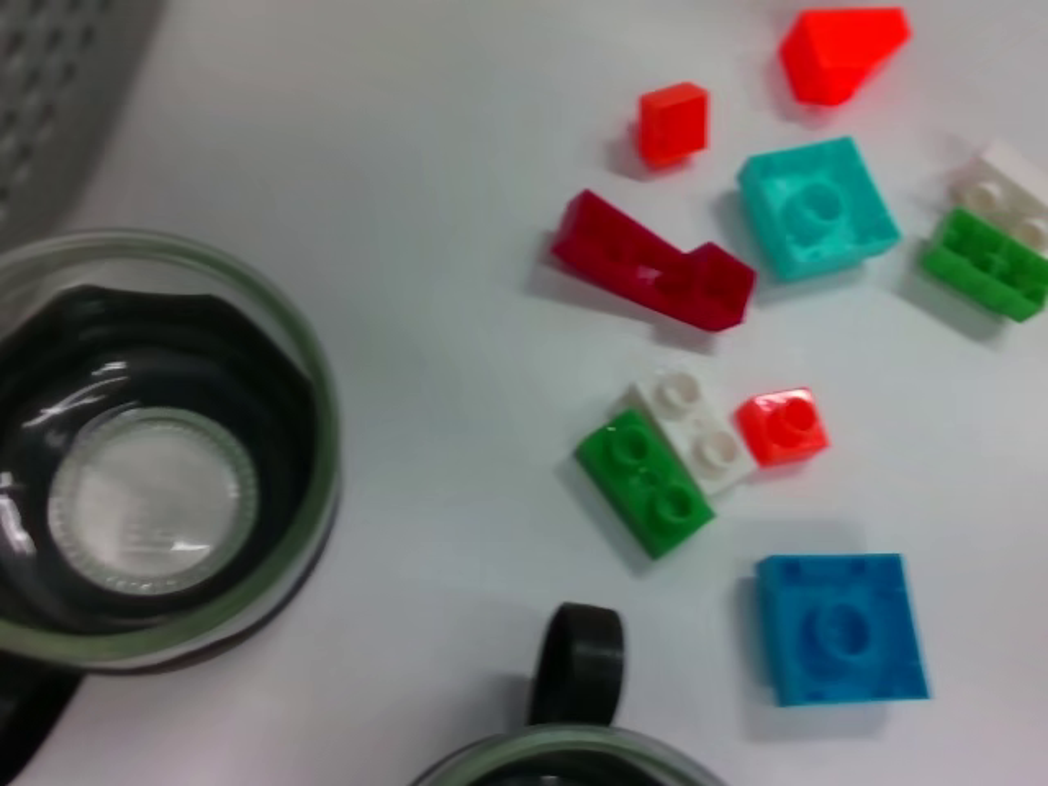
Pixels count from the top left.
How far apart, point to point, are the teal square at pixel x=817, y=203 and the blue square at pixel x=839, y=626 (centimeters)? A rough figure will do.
Straight line: 11 cm.

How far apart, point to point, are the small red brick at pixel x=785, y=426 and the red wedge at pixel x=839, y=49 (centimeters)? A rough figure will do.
Straight line: 11 cm.

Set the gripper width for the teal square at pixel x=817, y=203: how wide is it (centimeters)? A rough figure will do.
3 cm, roughly.

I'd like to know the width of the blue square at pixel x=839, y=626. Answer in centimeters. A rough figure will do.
Around 3 cm across.

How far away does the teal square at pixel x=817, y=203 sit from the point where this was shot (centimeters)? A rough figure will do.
26 cm or so.

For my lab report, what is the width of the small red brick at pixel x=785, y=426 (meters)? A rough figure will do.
Approximately 0.02 m.

